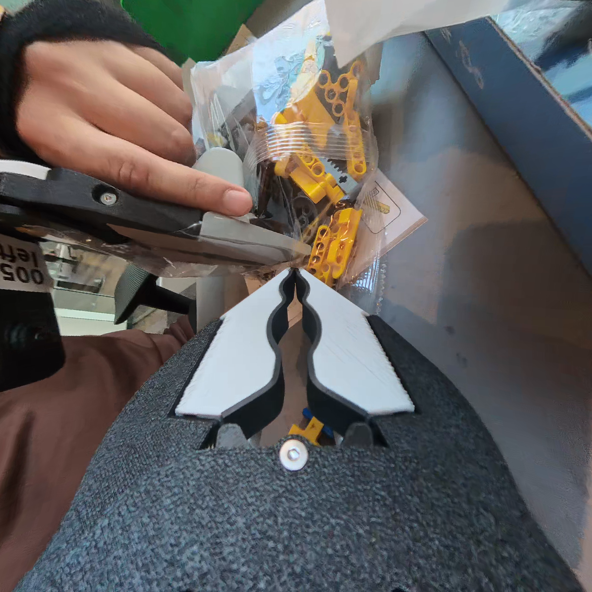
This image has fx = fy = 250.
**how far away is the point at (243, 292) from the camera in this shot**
~0.211 metres.

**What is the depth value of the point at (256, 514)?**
~0.043 metres.

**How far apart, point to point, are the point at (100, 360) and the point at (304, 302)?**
~0.348 metres.

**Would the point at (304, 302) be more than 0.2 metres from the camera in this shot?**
Nope.

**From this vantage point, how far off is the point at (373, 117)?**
~0.157 metres.

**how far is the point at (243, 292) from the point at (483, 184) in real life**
~0.169 metres.

